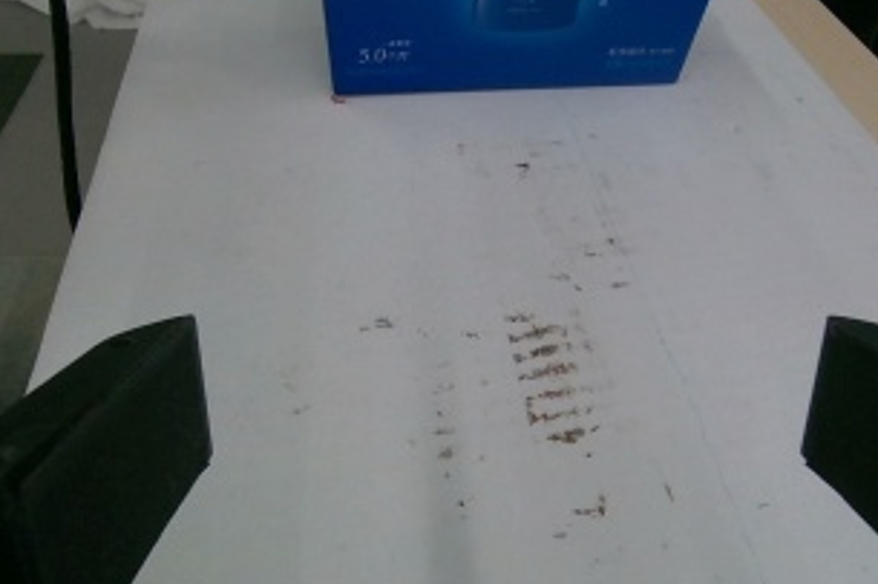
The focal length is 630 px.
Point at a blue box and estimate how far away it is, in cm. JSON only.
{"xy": [441, 21], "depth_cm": 38.8}
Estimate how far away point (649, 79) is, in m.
0.442
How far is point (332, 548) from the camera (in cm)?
24.3
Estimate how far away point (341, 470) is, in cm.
26.3
